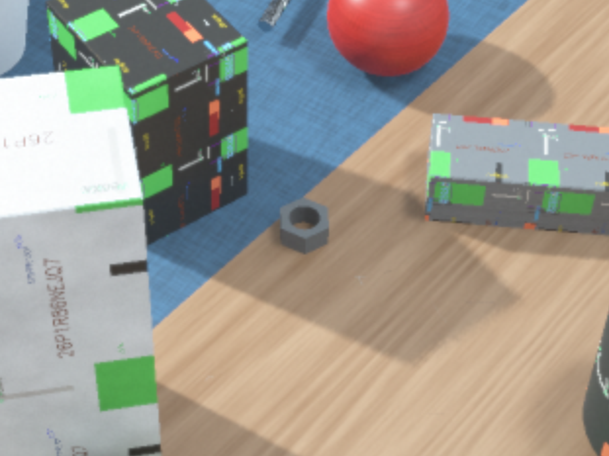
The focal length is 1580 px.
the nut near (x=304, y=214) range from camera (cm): 86
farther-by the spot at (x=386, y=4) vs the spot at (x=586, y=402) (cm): 12
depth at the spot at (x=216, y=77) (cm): 80
